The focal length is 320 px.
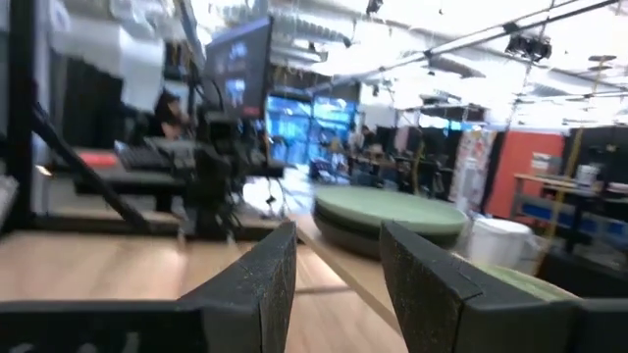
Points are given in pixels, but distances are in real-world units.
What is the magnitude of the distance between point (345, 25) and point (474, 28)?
1956mm

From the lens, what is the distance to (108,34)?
13.074 ft

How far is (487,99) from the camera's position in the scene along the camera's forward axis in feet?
17.823

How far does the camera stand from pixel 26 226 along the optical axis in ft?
2.061

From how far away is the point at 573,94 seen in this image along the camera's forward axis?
16.174ft

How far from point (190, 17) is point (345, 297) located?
4.424 meters

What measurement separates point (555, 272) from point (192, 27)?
453.6 centimetres

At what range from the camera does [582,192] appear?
8.251 feet

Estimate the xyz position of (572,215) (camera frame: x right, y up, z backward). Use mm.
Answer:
(2417, -337, -2901)

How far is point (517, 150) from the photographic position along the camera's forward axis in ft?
17.466

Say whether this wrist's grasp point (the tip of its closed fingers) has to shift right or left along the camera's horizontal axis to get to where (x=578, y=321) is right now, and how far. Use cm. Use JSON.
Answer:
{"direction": "right", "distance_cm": 2.1}

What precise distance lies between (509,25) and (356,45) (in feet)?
7.495

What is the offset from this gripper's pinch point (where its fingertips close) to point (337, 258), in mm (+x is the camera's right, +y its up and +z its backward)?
(18, -70, -242)

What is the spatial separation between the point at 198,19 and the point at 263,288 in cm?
498.8

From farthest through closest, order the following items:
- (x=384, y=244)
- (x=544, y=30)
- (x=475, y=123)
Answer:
(x=475, y=123) → (x=544, y=30) → (x=384, y=244)

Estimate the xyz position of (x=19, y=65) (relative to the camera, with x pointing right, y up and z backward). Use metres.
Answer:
(-0.535, 0.208, -0.578)

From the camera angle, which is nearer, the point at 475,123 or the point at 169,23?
the point at 169,23

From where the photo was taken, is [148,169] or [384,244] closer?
[384,244]

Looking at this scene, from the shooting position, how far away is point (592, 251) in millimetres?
2901

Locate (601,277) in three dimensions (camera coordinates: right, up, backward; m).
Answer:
(1.811, -0.617, -1.956)

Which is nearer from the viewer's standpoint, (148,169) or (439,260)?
(439,260)

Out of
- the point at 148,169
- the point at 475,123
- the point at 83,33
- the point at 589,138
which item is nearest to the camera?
the point at 148,169

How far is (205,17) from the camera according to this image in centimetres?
428.3

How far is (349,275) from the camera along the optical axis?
0.317m

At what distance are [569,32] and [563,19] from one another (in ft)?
0.909

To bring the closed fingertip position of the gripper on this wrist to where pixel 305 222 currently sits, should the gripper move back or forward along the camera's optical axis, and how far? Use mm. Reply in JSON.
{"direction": "forward", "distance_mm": 363}

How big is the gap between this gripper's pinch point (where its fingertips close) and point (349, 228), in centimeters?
26.2
